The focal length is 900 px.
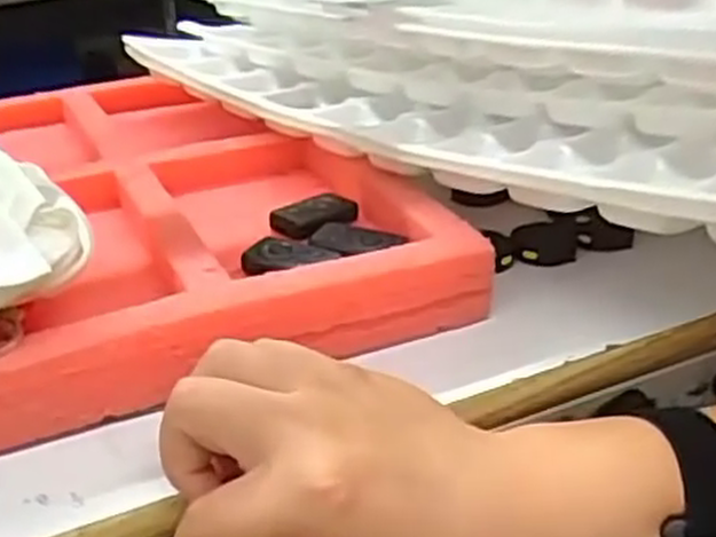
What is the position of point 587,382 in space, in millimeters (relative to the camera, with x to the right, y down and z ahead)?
(92, 47, 378)

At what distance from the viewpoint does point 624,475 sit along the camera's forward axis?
311mm

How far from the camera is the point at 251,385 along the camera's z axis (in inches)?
11.60

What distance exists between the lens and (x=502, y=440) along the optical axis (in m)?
0.317

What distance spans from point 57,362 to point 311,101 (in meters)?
0.273

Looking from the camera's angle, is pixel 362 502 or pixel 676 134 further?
pixel 676 134

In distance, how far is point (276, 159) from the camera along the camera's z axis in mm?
516

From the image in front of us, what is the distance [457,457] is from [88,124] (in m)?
0.378

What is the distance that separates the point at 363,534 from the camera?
27.4cm

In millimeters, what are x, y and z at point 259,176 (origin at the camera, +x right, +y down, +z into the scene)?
(-57, -53, 517)

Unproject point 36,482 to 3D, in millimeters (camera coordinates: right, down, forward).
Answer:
(-117, 78, 312)

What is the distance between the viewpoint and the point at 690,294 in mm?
421

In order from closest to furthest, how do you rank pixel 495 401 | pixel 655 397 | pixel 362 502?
pixel 362 502 < pixel 495 401 < pixel 655 397

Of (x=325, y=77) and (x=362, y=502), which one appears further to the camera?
(x=325, y=77)

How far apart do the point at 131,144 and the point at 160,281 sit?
184mm

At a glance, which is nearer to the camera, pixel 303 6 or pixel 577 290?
pixel 577 290

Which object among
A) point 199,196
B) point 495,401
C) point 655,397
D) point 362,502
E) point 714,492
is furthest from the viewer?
point 199,196

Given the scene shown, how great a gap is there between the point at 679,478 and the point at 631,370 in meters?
0.081

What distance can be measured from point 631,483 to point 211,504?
140 millimetres

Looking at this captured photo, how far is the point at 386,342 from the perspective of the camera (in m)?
0.387

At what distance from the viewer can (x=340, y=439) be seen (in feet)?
0.932

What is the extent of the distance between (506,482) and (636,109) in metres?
0.192

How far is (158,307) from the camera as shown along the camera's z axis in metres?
0.340
